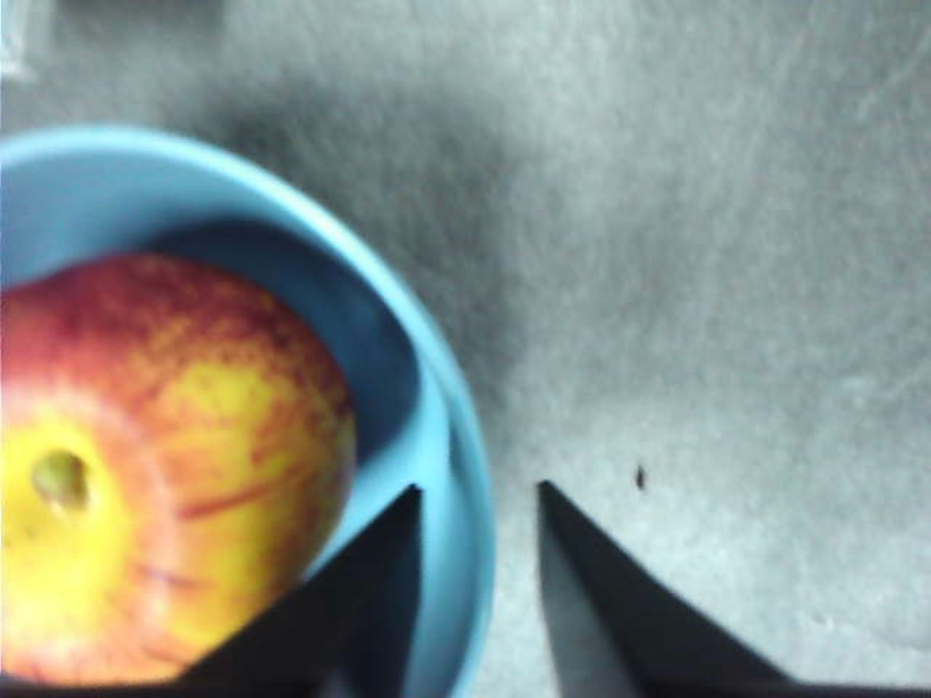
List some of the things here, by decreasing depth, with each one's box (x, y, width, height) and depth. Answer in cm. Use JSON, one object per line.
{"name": "blue bowl", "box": [0, 127, 495, 568], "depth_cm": 10.9}
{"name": "red yellow apple", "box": [0, 253, 355, 432], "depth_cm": 9.3}

